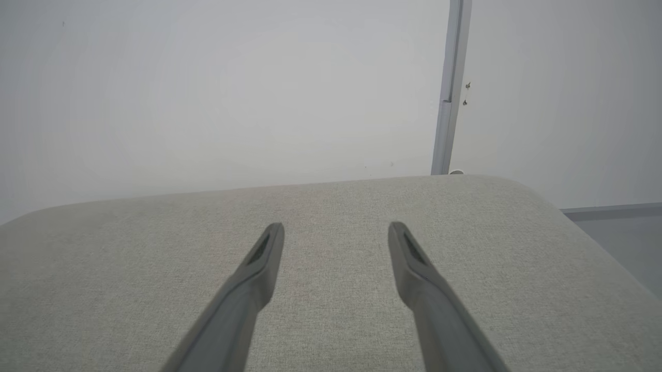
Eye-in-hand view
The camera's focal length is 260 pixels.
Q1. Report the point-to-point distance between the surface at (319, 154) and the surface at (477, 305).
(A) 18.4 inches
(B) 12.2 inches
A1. A

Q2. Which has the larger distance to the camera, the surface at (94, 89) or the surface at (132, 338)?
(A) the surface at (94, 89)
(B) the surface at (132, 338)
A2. A

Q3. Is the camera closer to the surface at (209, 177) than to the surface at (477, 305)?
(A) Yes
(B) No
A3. B

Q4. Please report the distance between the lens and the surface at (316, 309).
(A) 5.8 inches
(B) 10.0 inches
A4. B

